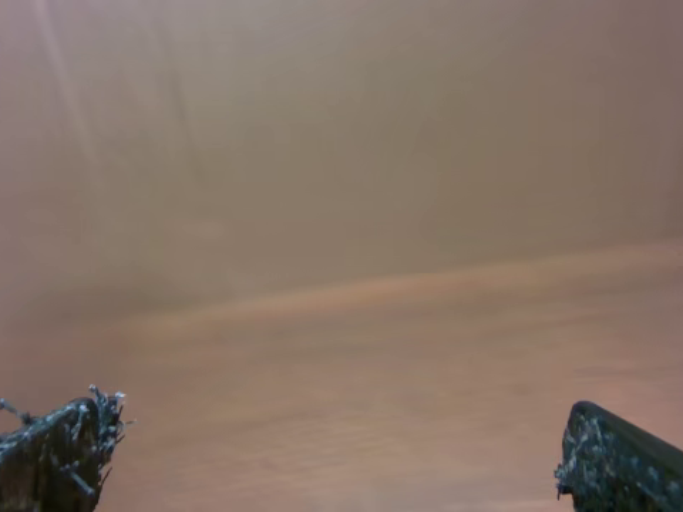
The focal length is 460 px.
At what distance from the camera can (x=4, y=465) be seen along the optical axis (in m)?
0.065

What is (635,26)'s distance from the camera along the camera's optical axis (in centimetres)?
53.3

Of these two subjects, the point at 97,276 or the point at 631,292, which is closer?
the point at 631,292

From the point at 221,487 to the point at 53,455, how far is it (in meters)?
0.309

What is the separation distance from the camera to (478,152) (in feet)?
1.936

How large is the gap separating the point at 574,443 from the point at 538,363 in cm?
35.9

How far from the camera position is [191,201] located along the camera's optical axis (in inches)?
24.45

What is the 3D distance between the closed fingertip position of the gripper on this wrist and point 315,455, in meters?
0.294

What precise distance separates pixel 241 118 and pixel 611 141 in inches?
18.49

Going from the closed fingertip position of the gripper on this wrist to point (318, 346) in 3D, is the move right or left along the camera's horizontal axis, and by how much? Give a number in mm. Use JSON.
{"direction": "left", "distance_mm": 26}

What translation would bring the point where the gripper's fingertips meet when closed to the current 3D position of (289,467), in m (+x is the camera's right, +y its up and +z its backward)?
(-0.040, -0.128, -0.260)

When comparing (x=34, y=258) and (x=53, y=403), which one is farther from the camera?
(x=34, y=258)

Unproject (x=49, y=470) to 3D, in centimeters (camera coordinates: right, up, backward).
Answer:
(-4.7, -3.4, -7.4)

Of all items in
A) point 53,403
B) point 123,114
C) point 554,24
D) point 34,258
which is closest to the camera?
point 53,403

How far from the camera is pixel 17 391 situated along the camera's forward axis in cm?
52.1

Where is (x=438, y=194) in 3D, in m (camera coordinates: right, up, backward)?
(0.129, 0.082, -0.611)

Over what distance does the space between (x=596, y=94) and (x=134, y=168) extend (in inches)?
23.38

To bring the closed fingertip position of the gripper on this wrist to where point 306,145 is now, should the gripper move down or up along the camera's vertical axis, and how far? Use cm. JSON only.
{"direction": "up", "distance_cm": 17.6}

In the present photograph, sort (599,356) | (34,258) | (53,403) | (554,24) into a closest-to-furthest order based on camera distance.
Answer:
(599,356) → (53,403) → (554,24) → (34,258)

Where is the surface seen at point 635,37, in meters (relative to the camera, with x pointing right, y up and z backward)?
(0.346, 0.257, -0.537)

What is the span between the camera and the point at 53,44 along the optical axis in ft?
1.820

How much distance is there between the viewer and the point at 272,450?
0.374 m

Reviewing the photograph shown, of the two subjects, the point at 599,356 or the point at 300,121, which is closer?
the point at 599,356

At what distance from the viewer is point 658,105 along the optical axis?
56.4 cm

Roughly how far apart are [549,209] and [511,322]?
20.7 cm

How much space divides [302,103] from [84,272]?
395 mm

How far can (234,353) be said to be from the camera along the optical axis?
52.2cm
